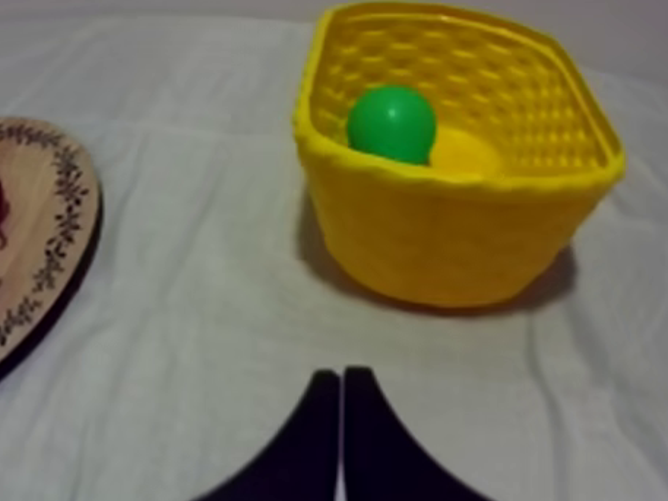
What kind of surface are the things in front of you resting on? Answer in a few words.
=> A white cloth
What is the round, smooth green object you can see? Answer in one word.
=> Ball
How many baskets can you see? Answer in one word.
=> One
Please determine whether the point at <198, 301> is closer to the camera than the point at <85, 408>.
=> No
